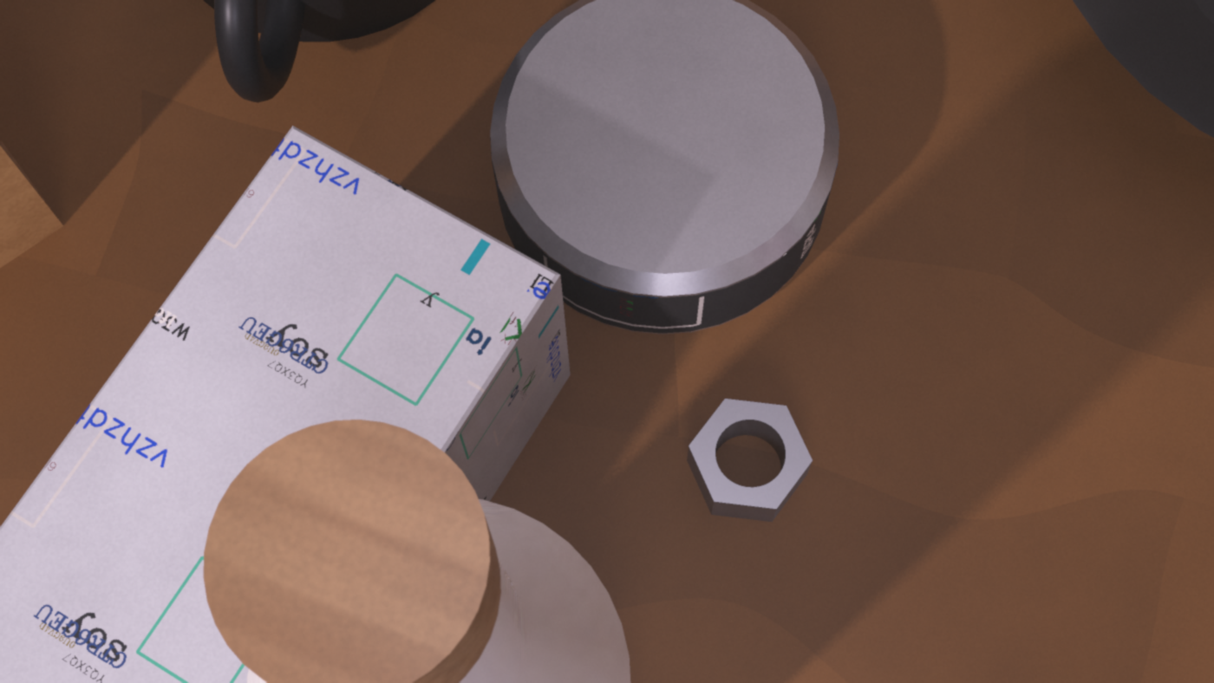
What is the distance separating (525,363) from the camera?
0.376 metres

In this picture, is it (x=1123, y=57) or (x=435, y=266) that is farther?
(x=1123, y=57)

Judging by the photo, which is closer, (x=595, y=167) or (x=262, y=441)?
(x=262, y=441)

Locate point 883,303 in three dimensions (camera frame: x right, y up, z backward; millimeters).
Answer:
(70, 10, -433)

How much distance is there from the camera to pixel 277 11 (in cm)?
43.7

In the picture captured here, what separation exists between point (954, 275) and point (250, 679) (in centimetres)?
23.5

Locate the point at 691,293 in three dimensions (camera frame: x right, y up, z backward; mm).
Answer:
(20, 11, -402)

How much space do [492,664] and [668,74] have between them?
238mm

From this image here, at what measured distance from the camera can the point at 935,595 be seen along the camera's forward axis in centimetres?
40.9

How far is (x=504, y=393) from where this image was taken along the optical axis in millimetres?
372

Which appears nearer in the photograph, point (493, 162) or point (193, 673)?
point (193, 673)

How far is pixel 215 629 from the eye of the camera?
1.108 ft

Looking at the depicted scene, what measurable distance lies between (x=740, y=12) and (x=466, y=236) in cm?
10.3

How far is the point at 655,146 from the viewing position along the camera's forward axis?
410mm

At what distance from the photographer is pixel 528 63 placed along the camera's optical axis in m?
0.418

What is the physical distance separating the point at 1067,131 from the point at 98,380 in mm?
258

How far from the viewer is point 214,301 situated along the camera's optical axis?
361 mm
